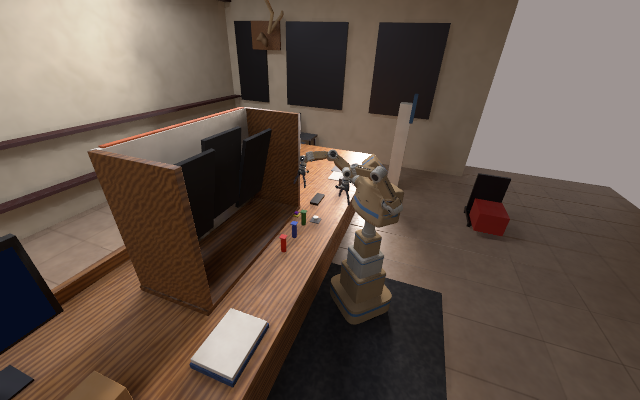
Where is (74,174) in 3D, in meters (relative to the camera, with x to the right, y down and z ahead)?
(-3.638, -0.378, 3.962)

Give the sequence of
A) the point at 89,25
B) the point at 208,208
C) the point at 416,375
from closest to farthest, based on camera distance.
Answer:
the point at 208,208
the point at 416,375
the point at 89,25

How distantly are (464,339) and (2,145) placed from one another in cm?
539.9

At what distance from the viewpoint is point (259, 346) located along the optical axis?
143.0 cm

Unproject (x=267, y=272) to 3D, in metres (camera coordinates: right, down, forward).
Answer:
(-0.374, 0.516, 1.904)

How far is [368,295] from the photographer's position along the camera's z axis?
8.501 ft

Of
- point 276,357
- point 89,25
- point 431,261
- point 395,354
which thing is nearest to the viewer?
point 276,357

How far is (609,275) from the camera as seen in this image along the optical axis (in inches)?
132.47

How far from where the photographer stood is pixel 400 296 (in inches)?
115.19

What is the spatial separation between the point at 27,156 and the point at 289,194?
141.58 inches

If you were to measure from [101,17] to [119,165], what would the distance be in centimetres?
427.8

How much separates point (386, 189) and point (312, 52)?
5051mm

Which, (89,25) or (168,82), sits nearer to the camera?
(89,25)

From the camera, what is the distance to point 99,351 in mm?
1375

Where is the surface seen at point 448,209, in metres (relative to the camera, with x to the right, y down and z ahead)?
(2.240, 0.166, 4.660)

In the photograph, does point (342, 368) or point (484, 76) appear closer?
point (342, 368)

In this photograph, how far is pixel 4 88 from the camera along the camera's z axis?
10.265 feet

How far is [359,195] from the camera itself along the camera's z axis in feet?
7.473

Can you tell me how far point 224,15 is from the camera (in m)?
6.121

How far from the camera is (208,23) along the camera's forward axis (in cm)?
573.7

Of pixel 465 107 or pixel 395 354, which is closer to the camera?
pixel 395 354

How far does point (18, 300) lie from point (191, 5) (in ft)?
19.759

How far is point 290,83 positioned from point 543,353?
20.546 feet
